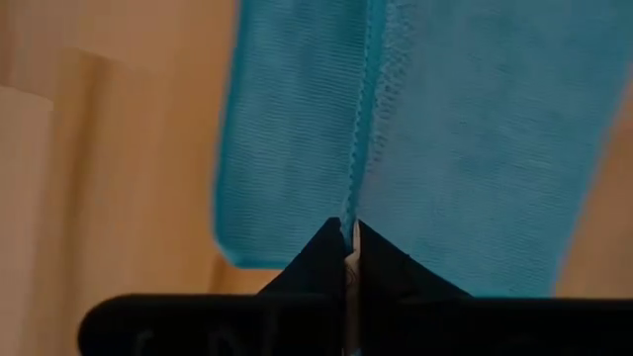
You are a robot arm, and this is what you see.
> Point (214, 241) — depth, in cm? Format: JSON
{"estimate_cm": 17}
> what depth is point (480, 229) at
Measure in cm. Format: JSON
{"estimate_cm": 18}
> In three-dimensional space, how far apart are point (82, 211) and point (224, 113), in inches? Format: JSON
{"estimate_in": 3}
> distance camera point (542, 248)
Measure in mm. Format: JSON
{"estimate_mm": 184}
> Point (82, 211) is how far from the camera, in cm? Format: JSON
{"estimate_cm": 16}
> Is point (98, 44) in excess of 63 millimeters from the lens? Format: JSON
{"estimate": true}
